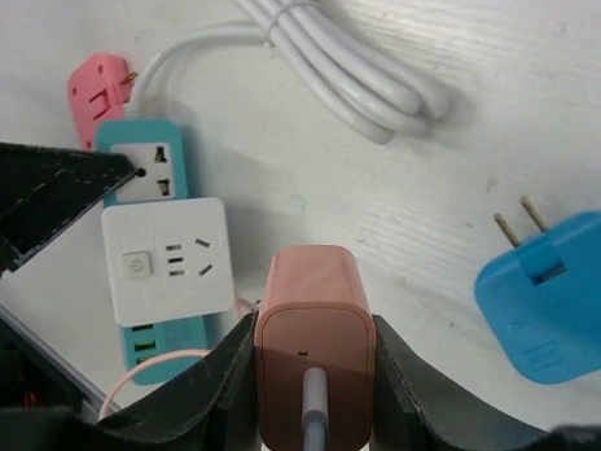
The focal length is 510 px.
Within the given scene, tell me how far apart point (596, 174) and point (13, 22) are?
1.506ft

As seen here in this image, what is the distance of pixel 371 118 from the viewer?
23.5cm

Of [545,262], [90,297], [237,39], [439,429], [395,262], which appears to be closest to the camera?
[439,429]

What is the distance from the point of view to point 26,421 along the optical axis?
0.036 metres

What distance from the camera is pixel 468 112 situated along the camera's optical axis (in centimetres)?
22.4

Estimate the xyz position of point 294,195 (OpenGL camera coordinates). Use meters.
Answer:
(-0.003, 0.017, -0.287)

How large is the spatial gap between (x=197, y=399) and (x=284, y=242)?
21.4cm

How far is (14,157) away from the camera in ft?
0.877

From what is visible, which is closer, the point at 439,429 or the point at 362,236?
the point at 439,429

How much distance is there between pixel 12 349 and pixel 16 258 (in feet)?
0.999

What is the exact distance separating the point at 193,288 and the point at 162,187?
77 millimetres

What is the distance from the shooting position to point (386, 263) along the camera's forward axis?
0.843ft

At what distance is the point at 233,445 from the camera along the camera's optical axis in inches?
3.59

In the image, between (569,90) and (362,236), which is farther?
(362,236)

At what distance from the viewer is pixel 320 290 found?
0.413 feet

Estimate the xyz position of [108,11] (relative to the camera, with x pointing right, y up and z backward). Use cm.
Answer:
(-13.2, 14.7, -36.7)

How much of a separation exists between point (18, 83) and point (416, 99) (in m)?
0.374

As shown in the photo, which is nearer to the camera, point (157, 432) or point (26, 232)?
point (157, 432)

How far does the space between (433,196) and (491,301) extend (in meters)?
0.056

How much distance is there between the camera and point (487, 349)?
230 millimetres

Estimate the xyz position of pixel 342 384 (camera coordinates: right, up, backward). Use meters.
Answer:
(0.010, -0.039, -0.122)

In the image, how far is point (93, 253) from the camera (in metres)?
0.417

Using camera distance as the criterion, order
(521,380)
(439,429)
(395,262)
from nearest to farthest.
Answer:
(439,429) < (521,380) < (395,262)
